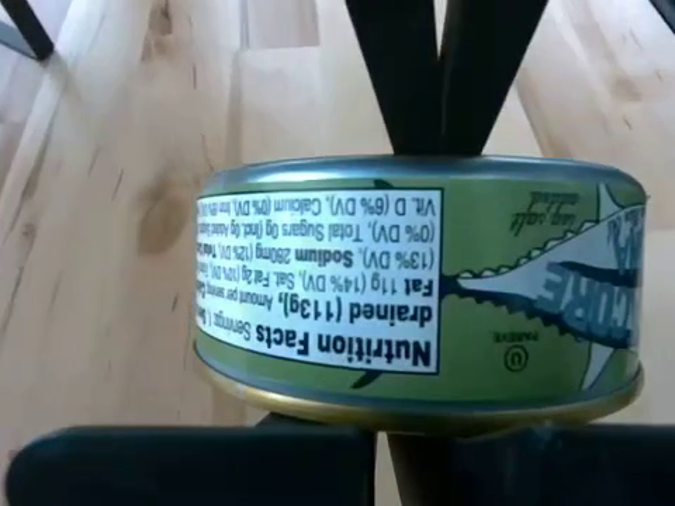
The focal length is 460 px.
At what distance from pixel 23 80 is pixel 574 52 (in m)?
0.268

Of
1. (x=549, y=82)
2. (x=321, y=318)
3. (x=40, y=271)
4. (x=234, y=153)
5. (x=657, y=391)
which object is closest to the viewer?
(x=321, y=318)

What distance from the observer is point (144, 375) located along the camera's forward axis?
142mm

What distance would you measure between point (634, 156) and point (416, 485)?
181 millimetres

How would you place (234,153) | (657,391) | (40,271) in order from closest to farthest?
(657,391) < (40,271) < (234,153)

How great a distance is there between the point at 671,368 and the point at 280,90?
0.613 feet

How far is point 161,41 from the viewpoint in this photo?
0.230 m

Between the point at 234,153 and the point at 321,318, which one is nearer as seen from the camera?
the point at 321,318

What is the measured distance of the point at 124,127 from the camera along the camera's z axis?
199 mm

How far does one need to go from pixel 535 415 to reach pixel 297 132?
164mm

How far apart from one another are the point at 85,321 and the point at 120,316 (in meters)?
0.012

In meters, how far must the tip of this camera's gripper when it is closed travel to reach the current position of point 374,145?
0.107

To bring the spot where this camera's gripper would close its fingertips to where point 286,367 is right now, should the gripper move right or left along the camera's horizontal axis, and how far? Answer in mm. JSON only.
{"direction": "left", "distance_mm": 18}

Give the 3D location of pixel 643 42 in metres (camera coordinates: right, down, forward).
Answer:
(0.157, -0.108, 0.231)

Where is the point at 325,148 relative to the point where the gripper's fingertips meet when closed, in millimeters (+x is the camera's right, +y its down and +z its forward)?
(-16, -64, 83)

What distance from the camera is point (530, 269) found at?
5.5 cm

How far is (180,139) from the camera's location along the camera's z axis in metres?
0.195

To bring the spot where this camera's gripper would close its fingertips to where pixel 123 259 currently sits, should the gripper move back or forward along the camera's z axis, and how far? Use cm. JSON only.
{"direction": "forward", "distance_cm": 5.5}

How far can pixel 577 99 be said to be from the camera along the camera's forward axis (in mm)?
209

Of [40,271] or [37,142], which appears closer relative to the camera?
[40,271]

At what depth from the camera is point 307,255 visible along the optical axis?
0.193 ft

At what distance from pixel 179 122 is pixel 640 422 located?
0.206m

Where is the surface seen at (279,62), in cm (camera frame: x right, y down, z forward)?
(-2.8, -9.3, 22.2)

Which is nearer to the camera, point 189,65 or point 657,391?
point 657,391

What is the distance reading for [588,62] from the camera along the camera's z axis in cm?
22.3

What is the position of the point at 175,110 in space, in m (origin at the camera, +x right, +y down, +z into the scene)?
(-0.073, -0.064, 0.205)

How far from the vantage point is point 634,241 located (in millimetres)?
63
